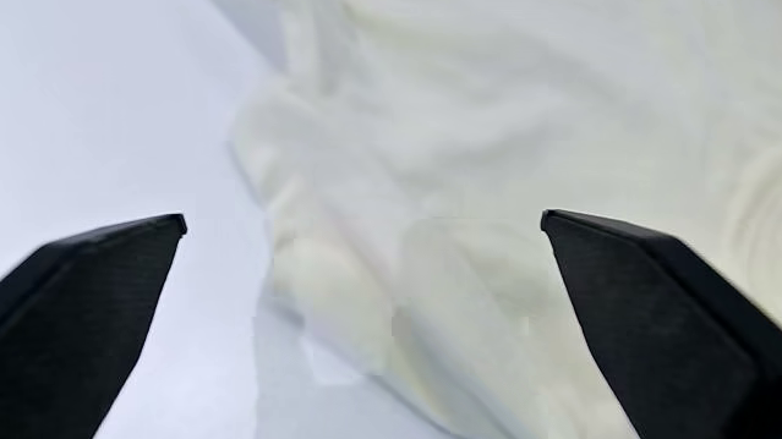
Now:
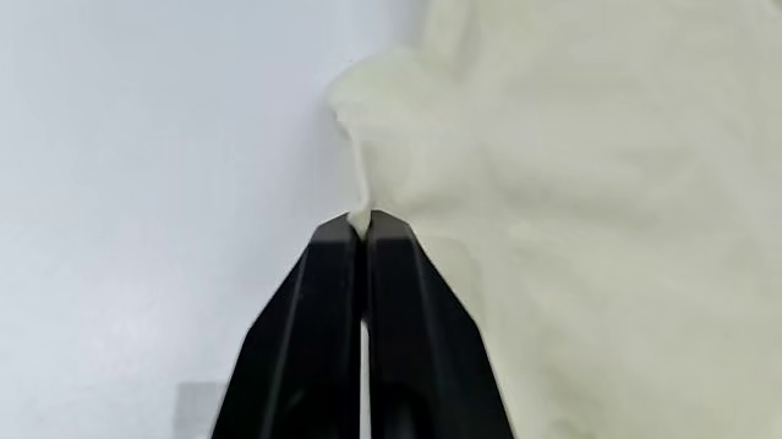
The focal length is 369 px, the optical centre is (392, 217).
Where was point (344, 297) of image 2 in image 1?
on the gripper
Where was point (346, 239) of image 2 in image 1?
on the gripper
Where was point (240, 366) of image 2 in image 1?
on the gripper
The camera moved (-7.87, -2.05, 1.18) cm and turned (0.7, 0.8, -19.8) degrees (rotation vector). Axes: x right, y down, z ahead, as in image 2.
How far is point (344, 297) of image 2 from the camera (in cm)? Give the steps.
Same point in image 1: it moves with the camera, so can't triangulate
Depth by eye ≈ 6.3 cm
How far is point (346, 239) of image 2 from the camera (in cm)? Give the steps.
Same point in image 1: it moves with the camera, so can't triangulate
Depth by eye ≈ 7.5 cm
